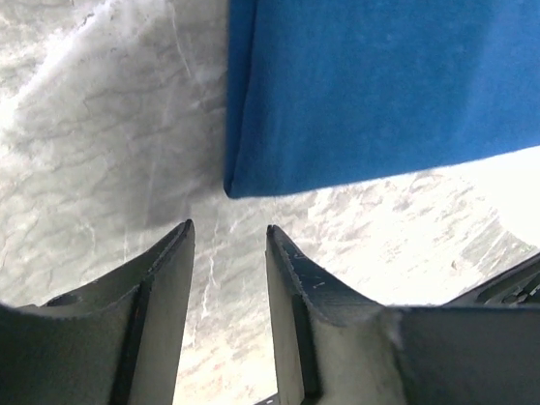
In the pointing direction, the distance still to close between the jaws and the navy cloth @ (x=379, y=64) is 1.9 in.
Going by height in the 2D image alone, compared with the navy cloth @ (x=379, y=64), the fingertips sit lower.
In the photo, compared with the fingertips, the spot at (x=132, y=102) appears higher.
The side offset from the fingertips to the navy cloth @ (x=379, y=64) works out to 2.3 in right.
